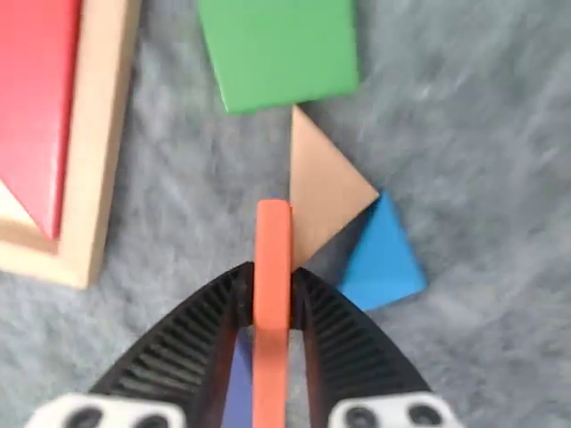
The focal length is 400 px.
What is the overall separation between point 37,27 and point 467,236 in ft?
0.433

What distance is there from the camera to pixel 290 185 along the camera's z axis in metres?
0.116

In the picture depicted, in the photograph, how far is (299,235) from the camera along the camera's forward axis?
0.397 ft

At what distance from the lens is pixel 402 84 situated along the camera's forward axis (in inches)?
4.33

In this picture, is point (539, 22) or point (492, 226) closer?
point (539, 22)

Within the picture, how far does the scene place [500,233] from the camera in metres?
0.127

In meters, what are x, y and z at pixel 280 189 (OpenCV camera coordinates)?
(-0.004, -0.008, 0.123)

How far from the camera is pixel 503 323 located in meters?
0.141

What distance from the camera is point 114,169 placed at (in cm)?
11.9

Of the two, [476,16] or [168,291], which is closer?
[476,16]

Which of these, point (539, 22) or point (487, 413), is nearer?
point (539, 22)

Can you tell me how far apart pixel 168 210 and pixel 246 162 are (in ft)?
0.097

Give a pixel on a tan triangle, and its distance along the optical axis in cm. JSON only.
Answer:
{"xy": [321, 201], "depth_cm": 11.7}

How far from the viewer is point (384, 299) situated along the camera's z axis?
0.128 meters

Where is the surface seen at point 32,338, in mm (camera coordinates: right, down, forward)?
(-94, 45, 145)

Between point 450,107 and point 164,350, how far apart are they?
9.6 centimetres

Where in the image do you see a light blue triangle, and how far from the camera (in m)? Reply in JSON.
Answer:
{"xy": [383, 259], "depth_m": 0.124}

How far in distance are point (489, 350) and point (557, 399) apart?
0.039m

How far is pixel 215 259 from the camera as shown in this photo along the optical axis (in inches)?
5.20
